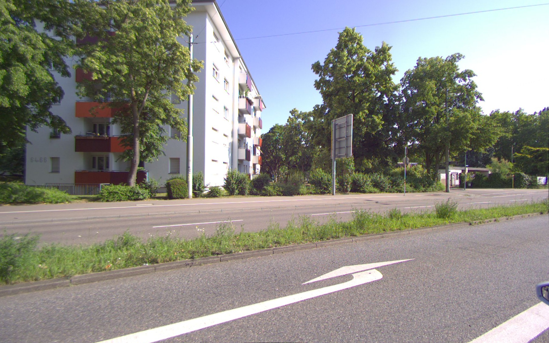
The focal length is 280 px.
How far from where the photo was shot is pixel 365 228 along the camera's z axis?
6.86 meters

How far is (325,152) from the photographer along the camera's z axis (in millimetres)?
41743

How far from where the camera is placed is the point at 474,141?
2945 cm

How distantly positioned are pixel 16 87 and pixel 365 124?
31.4 metres

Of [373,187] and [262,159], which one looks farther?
[262,159]

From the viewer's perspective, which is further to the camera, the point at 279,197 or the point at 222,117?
the point at 222,117

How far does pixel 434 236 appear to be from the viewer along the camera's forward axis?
671 centimetres

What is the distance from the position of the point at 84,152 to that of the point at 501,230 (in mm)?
26803

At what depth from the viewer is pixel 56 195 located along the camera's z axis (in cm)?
1373

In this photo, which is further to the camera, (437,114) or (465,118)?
(437,114)

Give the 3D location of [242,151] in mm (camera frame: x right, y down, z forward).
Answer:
(-3753, -2342, 30658)

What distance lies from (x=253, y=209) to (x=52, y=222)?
705 cm

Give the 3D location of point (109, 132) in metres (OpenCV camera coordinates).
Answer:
(-13.13, -3.11, 22.05)

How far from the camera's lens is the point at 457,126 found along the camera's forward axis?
27.0m

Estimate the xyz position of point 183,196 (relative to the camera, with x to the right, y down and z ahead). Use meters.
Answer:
(-5.54, 1.32, 16.70)

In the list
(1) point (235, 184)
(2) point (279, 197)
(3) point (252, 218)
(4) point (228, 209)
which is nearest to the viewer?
(3) point (252, 218)

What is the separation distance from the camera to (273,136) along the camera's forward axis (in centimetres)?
6397

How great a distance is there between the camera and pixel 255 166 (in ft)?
160

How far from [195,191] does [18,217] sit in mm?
9257

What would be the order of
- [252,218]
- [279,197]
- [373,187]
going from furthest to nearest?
[373,187], [279,197], [252,218]

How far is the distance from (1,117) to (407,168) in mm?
50885

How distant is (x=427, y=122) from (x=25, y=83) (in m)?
33.5

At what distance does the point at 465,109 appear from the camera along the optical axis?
97.3 ft
